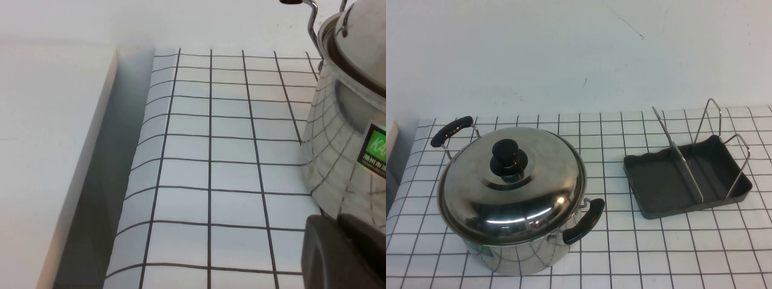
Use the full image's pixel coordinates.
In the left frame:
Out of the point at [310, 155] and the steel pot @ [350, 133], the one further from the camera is the point at [310, 155].
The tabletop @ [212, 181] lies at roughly 0.353 meters from the camera.
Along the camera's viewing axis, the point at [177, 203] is 0.329 meters out.
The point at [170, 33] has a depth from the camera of 0.571 meters.
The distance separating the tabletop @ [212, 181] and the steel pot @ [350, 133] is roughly 0.135 meters.
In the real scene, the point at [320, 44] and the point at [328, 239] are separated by 0.236 meters, point to point.
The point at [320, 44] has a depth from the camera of 0.292 meters.
